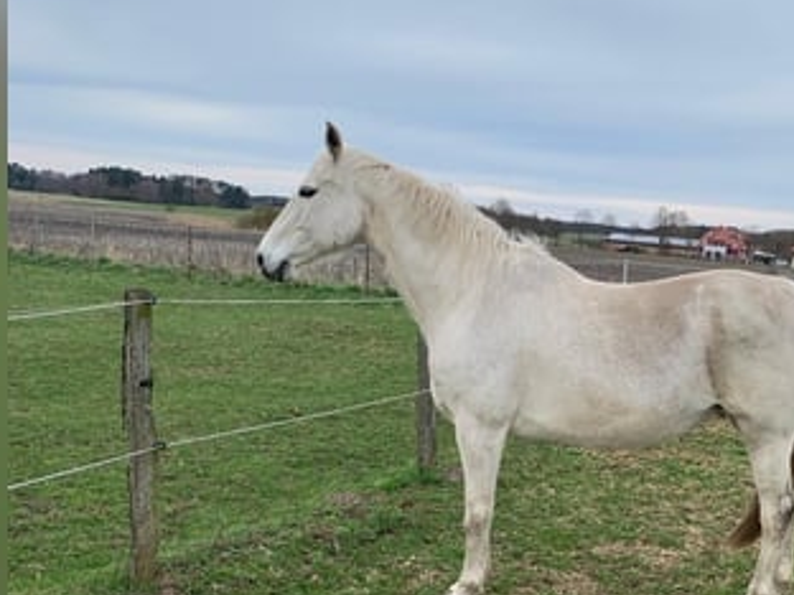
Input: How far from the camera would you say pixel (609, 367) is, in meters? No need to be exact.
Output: Roughly 4.23 m from the viewpoint.
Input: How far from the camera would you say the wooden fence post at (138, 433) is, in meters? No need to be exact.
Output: Roughly 4.11 m from the viewpoint.
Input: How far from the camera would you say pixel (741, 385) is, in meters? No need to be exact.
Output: Roughly 4.22 m from the viewpoint.
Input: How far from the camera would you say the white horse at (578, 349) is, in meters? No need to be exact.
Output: Roughly 4.25 m from the viewpoint.
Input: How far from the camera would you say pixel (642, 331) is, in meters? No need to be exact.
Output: Roughly 4.25 m from the viewpoint.
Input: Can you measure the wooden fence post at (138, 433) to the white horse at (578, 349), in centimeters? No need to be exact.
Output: Just about 162 cm.
